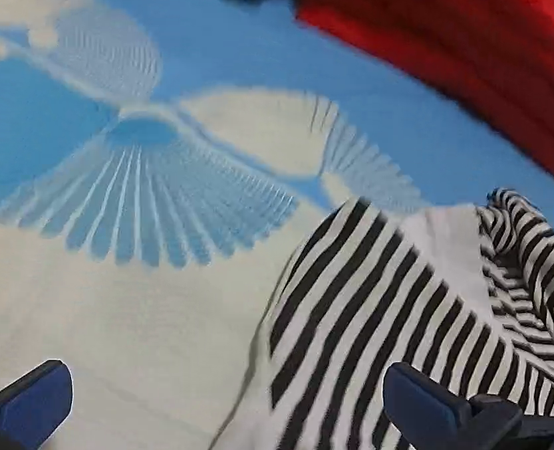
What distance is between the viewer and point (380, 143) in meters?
0.51

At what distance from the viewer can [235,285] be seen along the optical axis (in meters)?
0.29

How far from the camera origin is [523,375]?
33.0 centimetres

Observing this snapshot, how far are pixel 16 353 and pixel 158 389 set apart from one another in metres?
0.07

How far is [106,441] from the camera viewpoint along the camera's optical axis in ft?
0.65

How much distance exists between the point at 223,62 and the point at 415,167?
227 mm

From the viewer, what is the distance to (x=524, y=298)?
1.332 ft

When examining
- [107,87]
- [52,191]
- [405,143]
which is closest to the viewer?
[52,191]

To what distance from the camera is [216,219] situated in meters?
0.33

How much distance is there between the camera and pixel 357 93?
57.7 cm

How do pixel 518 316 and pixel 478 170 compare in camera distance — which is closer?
pixel 518 316

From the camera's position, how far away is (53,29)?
1.330 ft

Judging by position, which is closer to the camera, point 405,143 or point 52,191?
point 52,191

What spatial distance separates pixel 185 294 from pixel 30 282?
87mm

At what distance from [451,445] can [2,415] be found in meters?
0.09

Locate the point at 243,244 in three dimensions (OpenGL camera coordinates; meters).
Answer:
(-0.021, -0.013, -0.320)

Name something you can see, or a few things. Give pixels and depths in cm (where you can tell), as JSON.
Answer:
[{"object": "folded red blanket", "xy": [456, 22], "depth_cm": 63.1}, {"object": "small black-and-white striped garment", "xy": [384, 307]}]

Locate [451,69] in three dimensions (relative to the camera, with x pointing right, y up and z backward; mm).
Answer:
(263, 232, -683)
